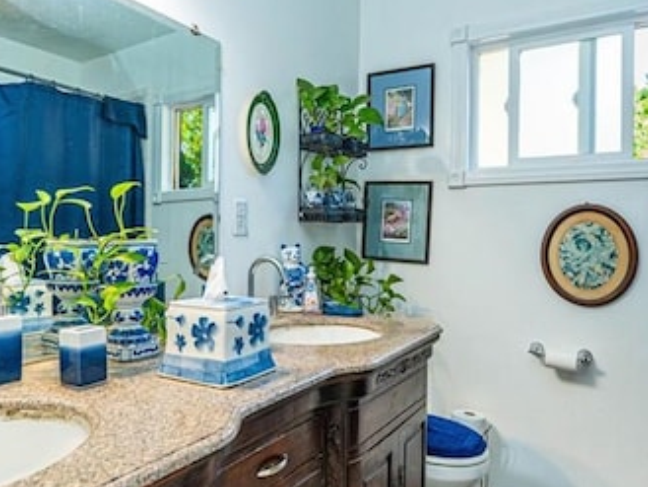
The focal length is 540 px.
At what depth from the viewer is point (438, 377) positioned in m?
2.35

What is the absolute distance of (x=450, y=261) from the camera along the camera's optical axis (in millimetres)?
2308

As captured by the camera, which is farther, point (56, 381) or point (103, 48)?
point (103, 48)

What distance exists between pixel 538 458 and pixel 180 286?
1.55 metres

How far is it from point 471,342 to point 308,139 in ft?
3.48

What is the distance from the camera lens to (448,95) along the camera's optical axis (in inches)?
90.8

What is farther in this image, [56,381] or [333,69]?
[333,69]

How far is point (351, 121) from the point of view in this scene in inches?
83.7

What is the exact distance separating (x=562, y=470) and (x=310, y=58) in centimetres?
185

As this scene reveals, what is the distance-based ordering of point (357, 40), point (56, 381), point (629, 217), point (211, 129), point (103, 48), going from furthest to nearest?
point (357, 40) > point (629, 217) > point (211, 129) > point (103, 48) > point (56, 381)

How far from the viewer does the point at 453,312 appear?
230 centimetres

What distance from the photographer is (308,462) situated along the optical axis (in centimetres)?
114

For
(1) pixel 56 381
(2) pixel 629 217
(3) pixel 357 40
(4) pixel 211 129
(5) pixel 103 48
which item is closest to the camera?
(1) pixel 56 381

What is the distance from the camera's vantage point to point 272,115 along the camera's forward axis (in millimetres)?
1921

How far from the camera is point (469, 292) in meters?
2.27

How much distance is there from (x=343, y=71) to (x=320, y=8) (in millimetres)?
293

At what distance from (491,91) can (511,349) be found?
106 centimetres

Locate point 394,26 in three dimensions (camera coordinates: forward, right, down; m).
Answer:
(2.44, 0.31, -0.97)

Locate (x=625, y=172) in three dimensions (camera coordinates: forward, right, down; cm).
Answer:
(201, 106, -25)

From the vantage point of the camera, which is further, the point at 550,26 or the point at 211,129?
the point at 550,26

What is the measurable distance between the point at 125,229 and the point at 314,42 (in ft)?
4.01

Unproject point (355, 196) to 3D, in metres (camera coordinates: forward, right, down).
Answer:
(2.32, 0.12, -0.20)

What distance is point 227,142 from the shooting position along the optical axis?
1.72m
